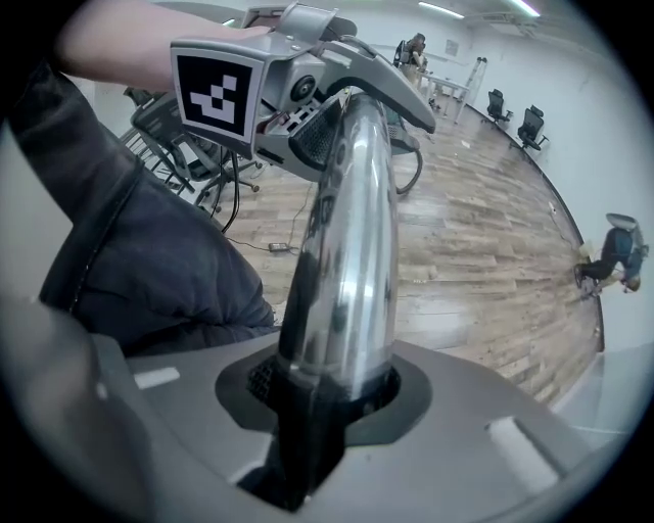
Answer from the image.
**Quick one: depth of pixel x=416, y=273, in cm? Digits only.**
84

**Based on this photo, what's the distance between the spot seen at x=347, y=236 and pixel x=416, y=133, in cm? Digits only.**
252

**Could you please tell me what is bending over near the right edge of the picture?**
A person

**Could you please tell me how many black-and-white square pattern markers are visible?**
There is one black-and-white square pattern marker.

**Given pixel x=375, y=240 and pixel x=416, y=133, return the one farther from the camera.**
pixel x=416, y=133

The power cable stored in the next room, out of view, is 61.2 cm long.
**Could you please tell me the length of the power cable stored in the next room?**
61.2 cm

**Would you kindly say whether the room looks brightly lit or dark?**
The room looks brightly lit.

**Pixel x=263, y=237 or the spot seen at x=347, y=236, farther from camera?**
pixel x=263, y=237

